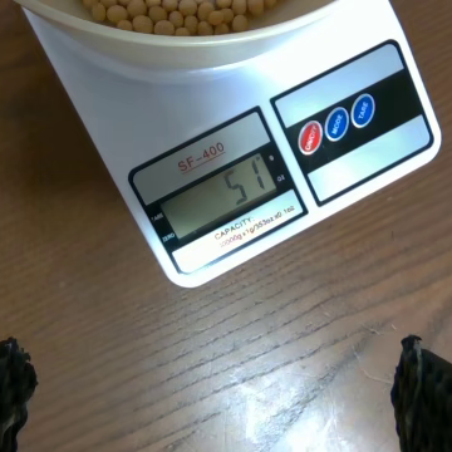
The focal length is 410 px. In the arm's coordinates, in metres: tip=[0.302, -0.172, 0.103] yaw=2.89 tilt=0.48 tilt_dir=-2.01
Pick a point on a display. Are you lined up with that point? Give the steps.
Display: at (242, 183)
Going straight down, the gripper lands at: (192, 297)
Error right in the picture ~ 0.022 m
Error up in the picture ~ 0.055 m
Picture right, in the arm's axes = (cos(yaw), sin(yaw)) = (cos(2.89), sin(2.89)) = (-0.969, 0.249)
Picture up, in the arm's axes = (-sin(yaw), cos(yaw)) = (-0.249, -0.969)
Move = error right * picture right + error up * picture up = 0.022 * (-0.969, 0.249) + 0.055 * (-0.249, -0.969) = (-0.035, -0.048) m
New position = tip + move = (0.302, -0.172) + (-0.035, -0.048) = (0.267, -0.220) m
Length of the move = sqrt((-0.035)**2 + (-0.048)**2) = 0.059 m
Lined up (within 0.02 m)? 0.059 >= 0.02, so no
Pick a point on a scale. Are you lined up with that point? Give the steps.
Scale: at (245, 146)
Going straight down, the gripper lands at: (192, 297)
Error right in the picture ~ 0.023 m
Error up in the picture ~ 0.073 m
Picture right, in the arm's axes = (cos(yaw), sin(yaw)) = (cos(2.89), sin(2.89)) = (-0.969, 0.249)
Picture up, in the arm's axes = (-sin(yaw), cos(yaw)) = (-0.249, -0.969)
Move = error right * picture right + error up * picture up = 0.023 * (-0.969, 0.249) + 0.073 * (-0.249, -0.969) = (-0.040, -0.065) m
New position = tip + move = (0.302, -0.172) + (-0.040, -0.065) = (0.262, -0.237) m
Length of the move = sqrt((-0.040)**2 + (-0.065)**2) = 0.076 m
Lined up (within 0.02 m)? 0.076 >= 0.02, so no
